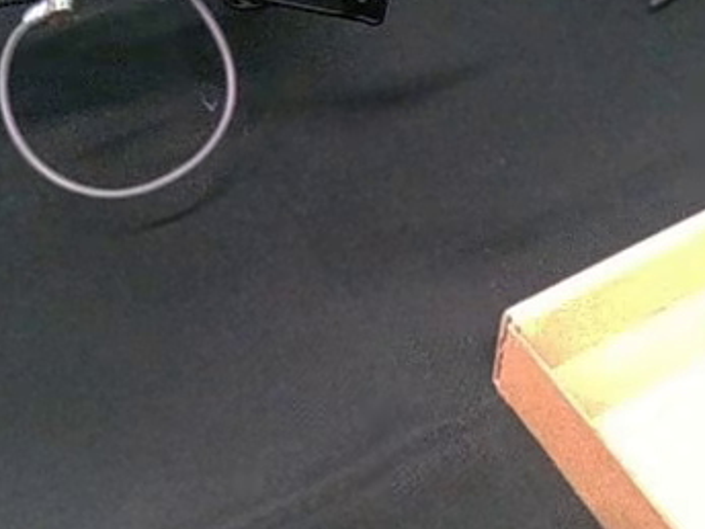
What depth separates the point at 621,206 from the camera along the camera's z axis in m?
0.318

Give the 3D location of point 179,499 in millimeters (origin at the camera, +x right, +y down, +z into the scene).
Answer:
(-55, 74, 248)

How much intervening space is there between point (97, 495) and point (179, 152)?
0.499 ft

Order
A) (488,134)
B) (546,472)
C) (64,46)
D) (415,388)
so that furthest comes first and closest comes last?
(64,46), (488,134), (415,388), (546,472)

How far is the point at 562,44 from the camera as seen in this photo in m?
0.377

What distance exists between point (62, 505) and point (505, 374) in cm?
14.6

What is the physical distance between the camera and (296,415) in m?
0.265

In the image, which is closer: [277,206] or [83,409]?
[83,409]

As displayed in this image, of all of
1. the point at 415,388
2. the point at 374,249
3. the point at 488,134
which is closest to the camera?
the point at 415,388

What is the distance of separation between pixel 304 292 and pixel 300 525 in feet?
0.287

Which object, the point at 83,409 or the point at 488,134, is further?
the point at 488,134

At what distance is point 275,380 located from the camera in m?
0.273

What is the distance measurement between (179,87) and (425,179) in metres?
0.124

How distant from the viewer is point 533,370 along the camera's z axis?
0.780 ft

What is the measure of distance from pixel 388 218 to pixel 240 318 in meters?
0.071

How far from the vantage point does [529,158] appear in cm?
33.4

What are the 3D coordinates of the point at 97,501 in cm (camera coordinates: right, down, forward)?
(-8.1, 7.5, 24.8)

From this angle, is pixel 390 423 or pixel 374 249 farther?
pixel 374 249

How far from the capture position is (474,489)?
0.812ft

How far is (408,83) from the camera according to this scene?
363 millimetres

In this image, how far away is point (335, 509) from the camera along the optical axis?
245 mm

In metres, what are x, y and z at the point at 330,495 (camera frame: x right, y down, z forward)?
(-0.007, 0.072, 0.248)

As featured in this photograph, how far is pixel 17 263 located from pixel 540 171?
21.0cm
